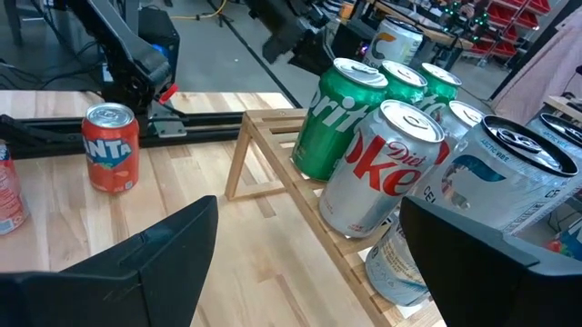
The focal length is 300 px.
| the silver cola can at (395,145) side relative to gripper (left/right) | Right. |
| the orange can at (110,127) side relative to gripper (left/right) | Left. |
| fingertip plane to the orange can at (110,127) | 25.6 cm. |
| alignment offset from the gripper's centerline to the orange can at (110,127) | Left: 23.0 cm / down: 3.3 cm. |
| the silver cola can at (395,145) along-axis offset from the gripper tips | 11.0 cm. |
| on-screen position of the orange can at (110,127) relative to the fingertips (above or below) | Above. |
